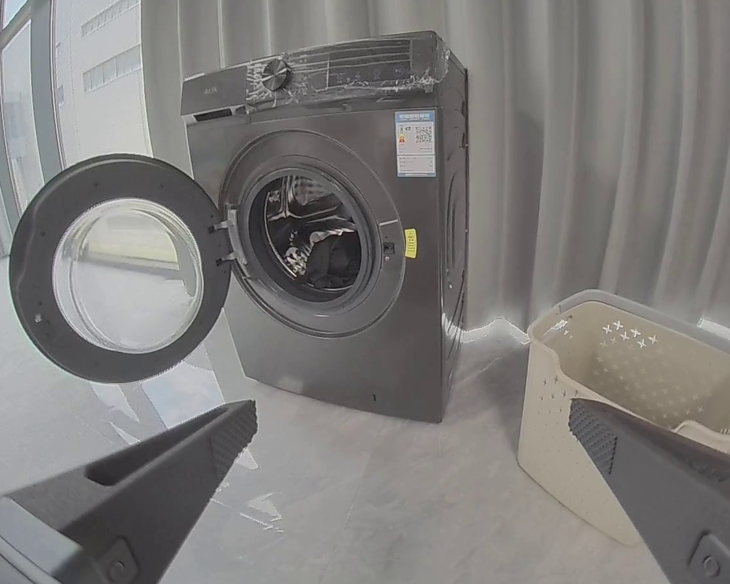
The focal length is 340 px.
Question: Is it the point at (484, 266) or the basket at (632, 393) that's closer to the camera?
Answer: the basket at (632, 393)

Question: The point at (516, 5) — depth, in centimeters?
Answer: 63.8 cm

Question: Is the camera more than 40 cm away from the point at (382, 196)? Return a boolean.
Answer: true

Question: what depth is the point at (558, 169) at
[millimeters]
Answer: 811 mm

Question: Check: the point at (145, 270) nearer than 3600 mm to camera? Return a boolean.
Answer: true

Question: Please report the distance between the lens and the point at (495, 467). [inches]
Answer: 26.7 in

